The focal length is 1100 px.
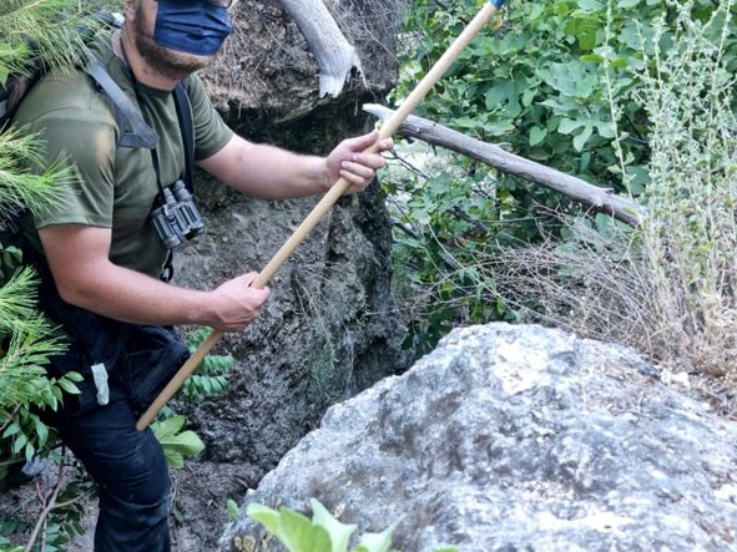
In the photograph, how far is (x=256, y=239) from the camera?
194 inches

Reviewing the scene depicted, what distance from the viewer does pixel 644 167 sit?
3.93 metres

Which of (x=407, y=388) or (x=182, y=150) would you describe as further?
(x=182, y=150)

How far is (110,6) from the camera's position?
3005 millimetres

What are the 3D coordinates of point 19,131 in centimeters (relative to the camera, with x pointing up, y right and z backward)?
(39, -95, -292)

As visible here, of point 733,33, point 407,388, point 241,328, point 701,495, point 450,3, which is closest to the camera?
point 701,495

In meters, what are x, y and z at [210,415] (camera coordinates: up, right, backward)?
(-0.60, -0.68, -4.71)

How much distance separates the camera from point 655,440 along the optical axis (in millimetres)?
2390

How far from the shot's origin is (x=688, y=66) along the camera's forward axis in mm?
3782

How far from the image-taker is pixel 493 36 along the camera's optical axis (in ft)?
16.5

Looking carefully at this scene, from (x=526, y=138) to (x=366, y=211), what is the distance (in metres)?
0.97

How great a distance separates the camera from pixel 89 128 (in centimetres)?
293

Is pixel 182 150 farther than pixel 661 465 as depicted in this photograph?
Yes

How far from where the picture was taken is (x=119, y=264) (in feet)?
11.0

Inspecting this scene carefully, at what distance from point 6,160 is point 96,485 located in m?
1.25

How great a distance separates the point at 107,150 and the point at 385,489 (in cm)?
121

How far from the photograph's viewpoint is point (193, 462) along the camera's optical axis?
15.5 feet

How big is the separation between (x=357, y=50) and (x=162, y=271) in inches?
79.6

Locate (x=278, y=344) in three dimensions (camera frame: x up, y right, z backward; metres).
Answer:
(-0.31, -0.41, -4.92)

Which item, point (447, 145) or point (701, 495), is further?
point (447, 145)

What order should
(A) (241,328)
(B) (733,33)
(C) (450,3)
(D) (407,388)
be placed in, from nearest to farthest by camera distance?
(D) (407,388)
(A) (241,328)
(B) (733,33)
(C) (450,3)

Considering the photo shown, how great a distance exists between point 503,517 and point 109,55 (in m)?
1.80

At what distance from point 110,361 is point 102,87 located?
33.3 inches
